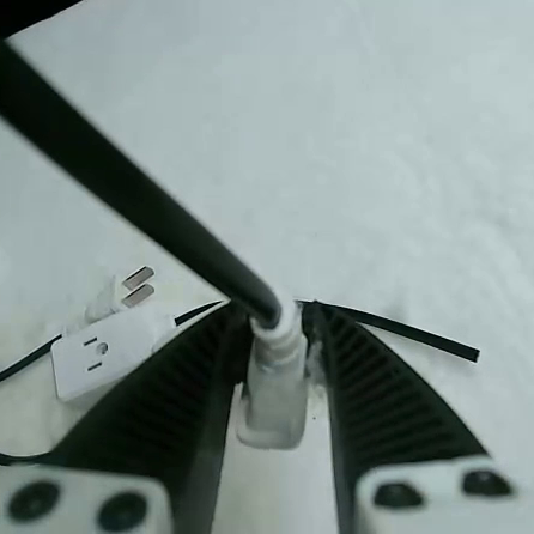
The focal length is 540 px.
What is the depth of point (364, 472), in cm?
8.1
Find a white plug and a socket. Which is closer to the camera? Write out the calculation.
White plug: at (273, 384), depth ≈ 11.9 cm
Socket: at (96, 359), depth ≈ 22.3 cm
Depths: 11.9 < 22.3
Answer: white plug
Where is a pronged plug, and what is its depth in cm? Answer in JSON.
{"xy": [128, 285], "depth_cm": 24.7}
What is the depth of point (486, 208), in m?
0.227
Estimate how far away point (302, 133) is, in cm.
27.5
